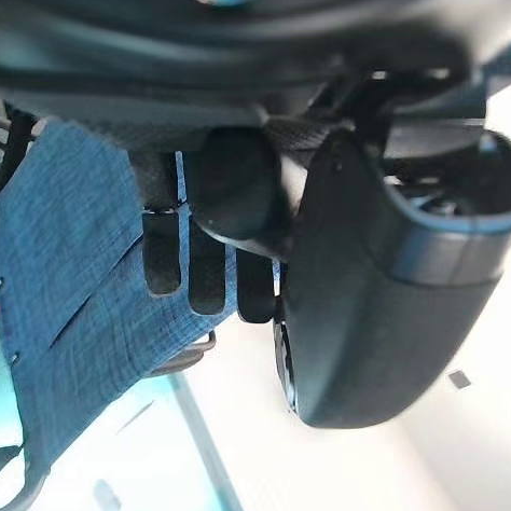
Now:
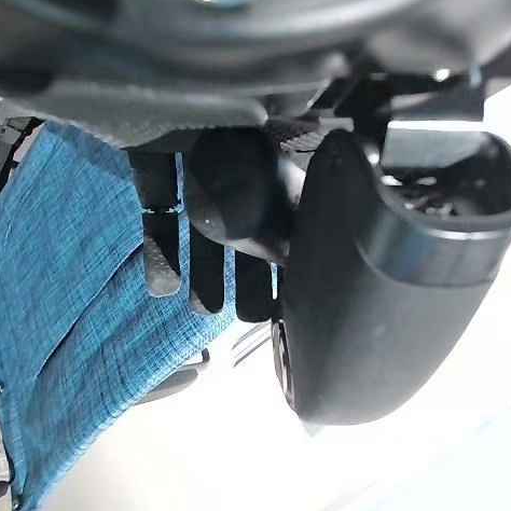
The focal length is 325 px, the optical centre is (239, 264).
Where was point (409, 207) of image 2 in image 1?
on the gripper
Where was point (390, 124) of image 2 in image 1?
on the gripper
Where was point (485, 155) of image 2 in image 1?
on the gripper
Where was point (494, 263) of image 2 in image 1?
on the gripper
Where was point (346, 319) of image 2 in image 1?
on the gripper
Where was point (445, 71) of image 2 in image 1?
on the gripper
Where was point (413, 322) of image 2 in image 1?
on the gripper
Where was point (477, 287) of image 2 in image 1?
on the gripper
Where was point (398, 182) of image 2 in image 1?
on the gripper
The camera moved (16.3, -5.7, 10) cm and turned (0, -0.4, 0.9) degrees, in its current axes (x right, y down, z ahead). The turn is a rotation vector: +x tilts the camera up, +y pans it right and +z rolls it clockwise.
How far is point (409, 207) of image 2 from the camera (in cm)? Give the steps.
Match in image 1: it moves with the camera, so can't triangulate
Estimated depth ~ 5.1 cm
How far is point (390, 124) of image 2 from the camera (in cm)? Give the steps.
Match in image 1: it moves with the camera, so can't triangulate
Estimated depth ~ 5.2 cm
